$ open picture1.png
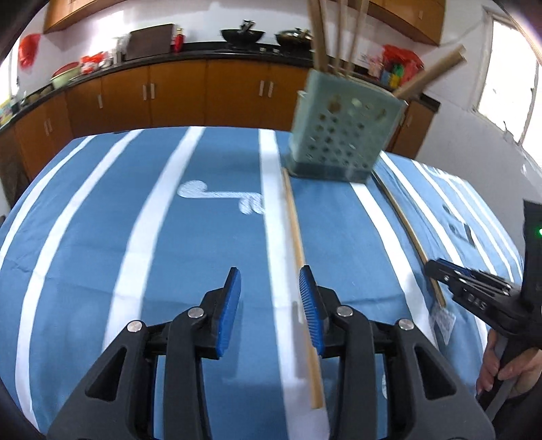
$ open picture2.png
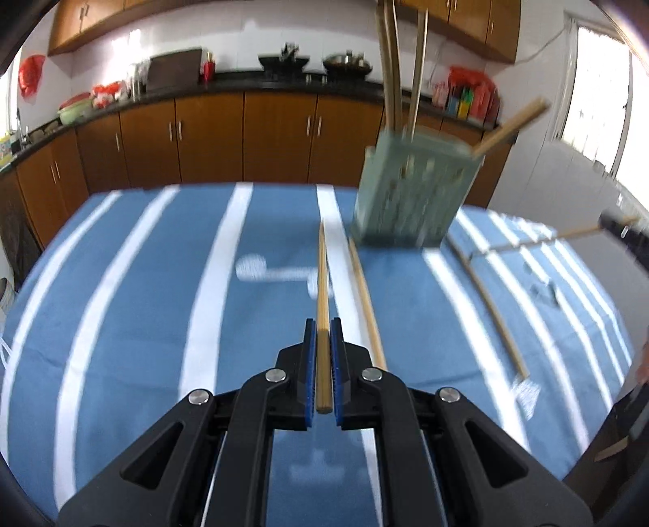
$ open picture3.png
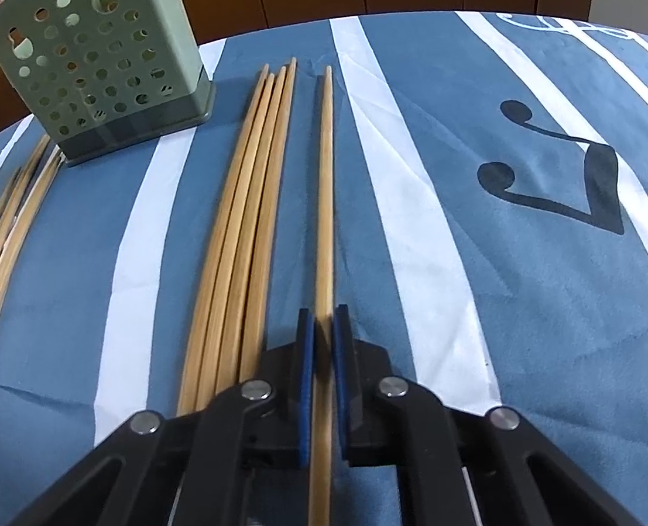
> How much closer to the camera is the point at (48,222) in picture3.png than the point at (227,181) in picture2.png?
111.4 centimetres.
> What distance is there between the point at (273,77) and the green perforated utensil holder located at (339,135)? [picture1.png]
114.0 centimetres.
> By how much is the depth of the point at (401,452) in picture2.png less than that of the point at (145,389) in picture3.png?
8.0 centimetres.
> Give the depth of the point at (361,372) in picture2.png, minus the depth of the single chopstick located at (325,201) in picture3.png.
-8.0 centimetres.
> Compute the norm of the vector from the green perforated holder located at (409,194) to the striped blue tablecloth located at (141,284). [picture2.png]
30.1 centimetres.
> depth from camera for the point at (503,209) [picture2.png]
159.3 centimetres.
